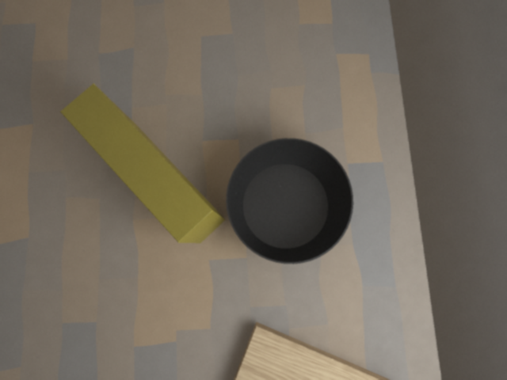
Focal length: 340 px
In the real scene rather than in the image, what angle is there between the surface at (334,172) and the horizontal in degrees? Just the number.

82

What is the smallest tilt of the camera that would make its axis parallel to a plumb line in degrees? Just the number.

9

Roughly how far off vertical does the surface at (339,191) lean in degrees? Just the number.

14

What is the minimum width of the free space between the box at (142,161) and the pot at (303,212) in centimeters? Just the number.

0.9

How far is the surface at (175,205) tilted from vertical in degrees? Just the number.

90

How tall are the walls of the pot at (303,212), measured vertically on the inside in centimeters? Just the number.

6.5

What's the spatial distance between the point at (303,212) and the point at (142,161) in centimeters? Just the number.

22.4

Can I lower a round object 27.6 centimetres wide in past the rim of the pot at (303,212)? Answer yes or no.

No.

